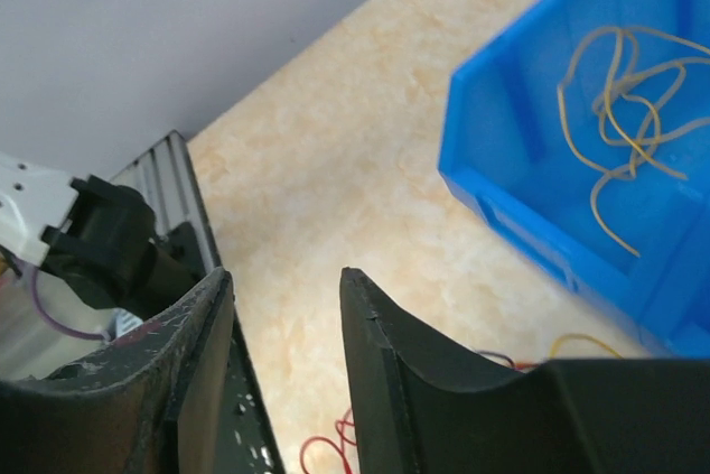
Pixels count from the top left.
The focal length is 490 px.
The blue bin at pixel 688,296, relative to the gripper: left side or right side?

Right.

Give the along-axis distance from the fingertip plane to the blue bin at pixel 688,296. Roughly is fine.

0.02 m.

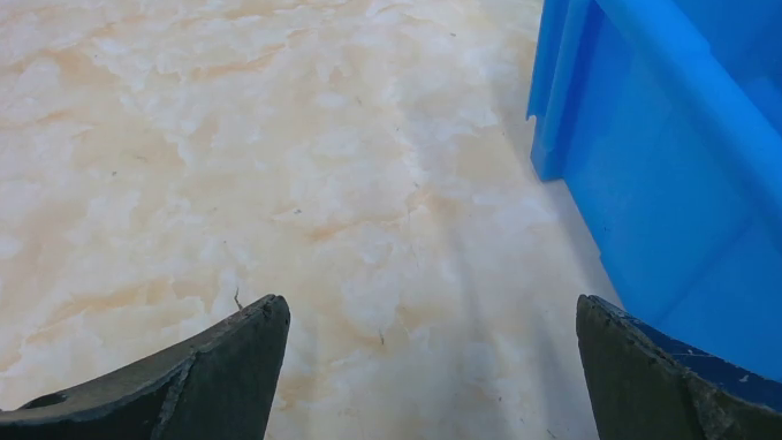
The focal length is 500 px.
The blue bin at pixel 721,89, relative to the gripper: left side or right side?

Right.

Give the along-axis distance from the fingertip plane to the blue bin at pixel 721,89. Roughly is fine.

0.02 m.

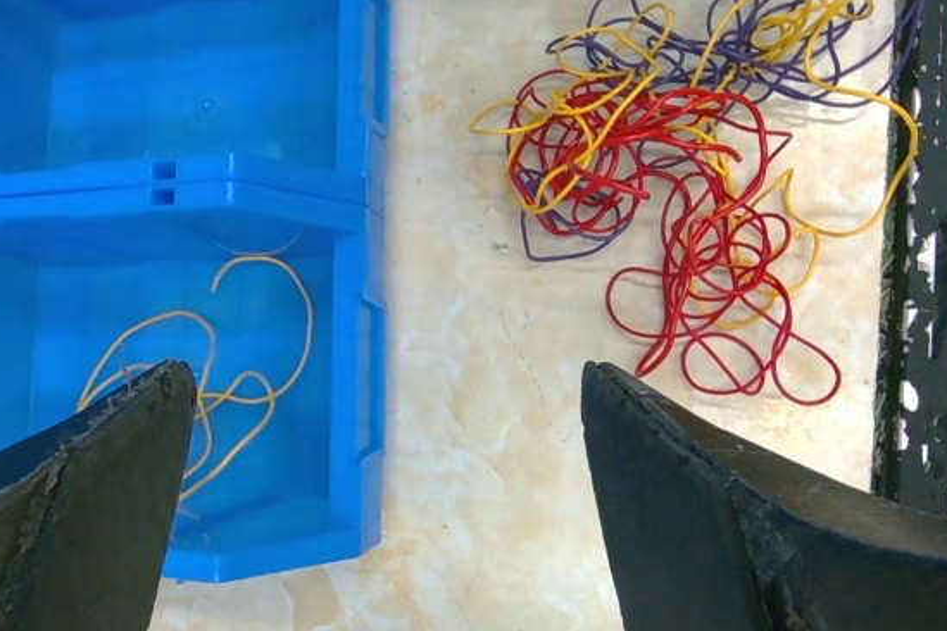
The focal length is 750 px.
The blue bin at pixel 131,21, relative to the gripper: left side or right side?

Left.

Give the along-axis distance from the fingertip plane to the blue bin at pixel 131,21. Roughly is fine.

0.33 m.

